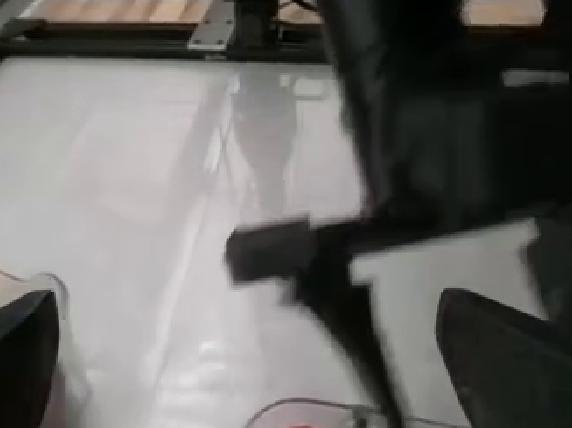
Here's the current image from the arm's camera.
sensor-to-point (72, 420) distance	15.4 inches
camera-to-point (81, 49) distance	29.8 inches
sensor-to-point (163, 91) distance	27.3 inches
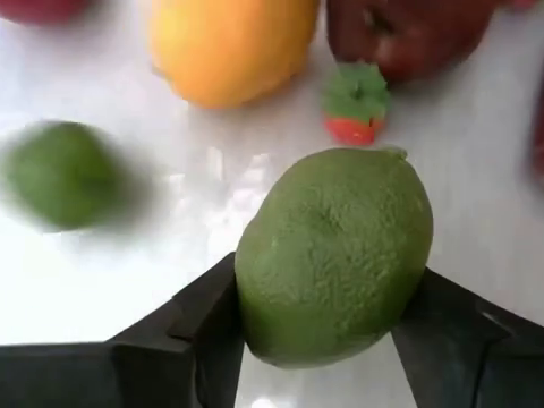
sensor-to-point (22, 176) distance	5.8 inches
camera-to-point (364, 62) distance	5.9 inches
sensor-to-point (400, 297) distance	3.1 inches
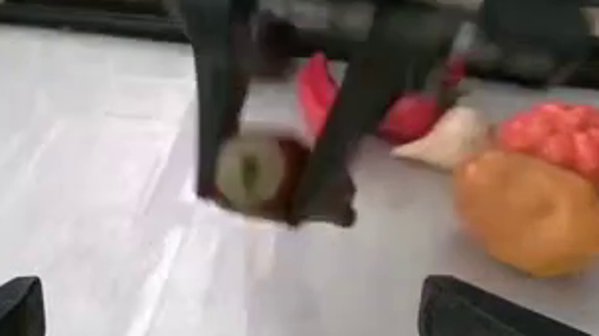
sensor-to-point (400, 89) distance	9.3 inches
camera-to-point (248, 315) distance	14.7 inches
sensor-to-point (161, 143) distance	19.8 inches
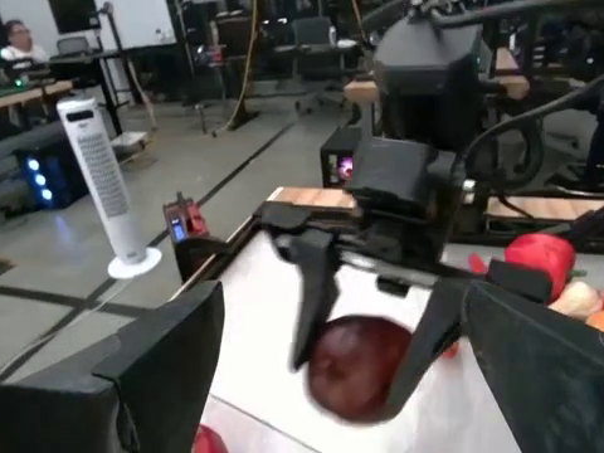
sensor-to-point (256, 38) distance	167.5 inches
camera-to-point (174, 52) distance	196.9 inches
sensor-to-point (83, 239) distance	106.8 inches
